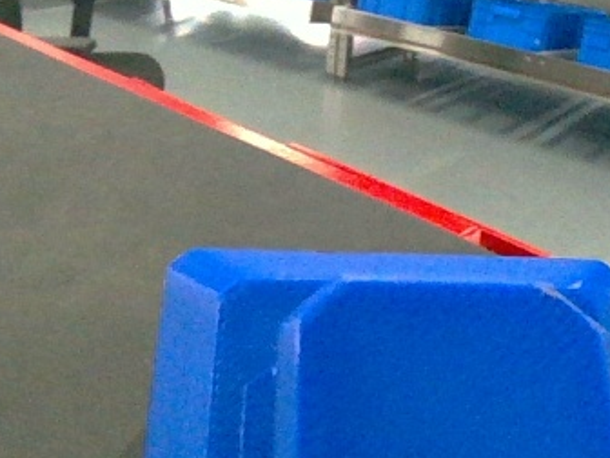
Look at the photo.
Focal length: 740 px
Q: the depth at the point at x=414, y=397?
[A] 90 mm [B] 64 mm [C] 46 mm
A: [B] 64 mm
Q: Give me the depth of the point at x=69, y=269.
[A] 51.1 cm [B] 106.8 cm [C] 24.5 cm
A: [A] 51.1 cm
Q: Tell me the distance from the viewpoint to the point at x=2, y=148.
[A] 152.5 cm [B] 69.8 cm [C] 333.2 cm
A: [B] 69.8 cm
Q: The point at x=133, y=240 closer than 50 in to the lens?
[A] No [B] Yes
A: [B] Yes
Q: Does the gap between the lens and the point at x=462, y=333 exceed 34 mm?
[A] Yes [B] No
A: [A] Yes
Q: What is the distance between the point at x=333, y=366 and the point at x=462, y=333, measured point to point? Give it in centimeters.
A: 1.2 cm.
